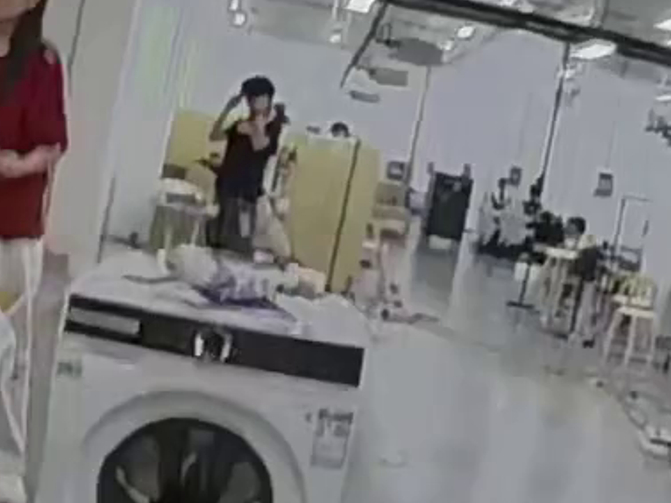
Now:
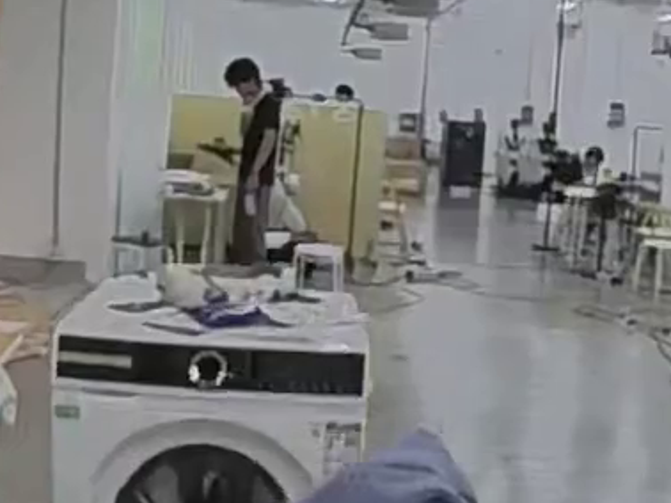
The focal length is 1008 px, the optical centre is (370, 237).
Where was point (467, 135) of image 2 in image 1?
[453, 189]
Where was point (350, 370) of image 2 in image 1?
[348, 363]
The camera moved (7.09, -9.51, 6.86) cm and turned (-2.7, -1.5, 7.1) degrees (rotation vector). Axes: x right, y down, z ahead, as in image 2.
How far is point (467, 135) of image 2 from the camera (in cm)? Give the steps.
Same point in image 1: (453, 189)
Lens distortion: small
Corrected for the turn = (453, 189) rotated by (2.7, 1.5, -7.1) degrees = (470, 130)
Shift in y = 130 - 135 = -5 px, too small to triangulate
Depth ≈ 788.3 cm
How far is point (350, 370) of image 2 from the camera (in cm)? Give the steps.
Same point in image 1: (348, 363)
Lens distortion: small
Corrected for the turn = (348, 363) rotated by (2.7, 1.5, -7.1) degrees = (387, 315)
Shift in y = 315 - 370 = -55 px
Pixels from centre = 315 - 237 = 78 px
Depth = (focal length × move down - pixels from centre × move ahead) / shift = (1008 × (-9.51) - 78 × 6.86) / (-55) = (-9586.08 - 535.08) / (-55) = -10121.16 / (-55) = 184.0 cm
